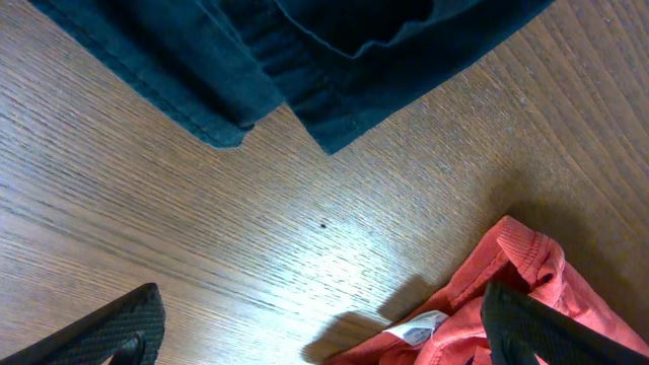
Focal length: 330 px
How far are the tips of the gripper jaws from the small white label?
5.3 inches

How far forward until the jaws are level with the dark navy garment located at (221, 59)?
1.0 inches

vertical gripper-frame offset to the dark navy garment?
up: 2.5 inches

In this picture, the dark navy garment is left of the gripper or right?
left

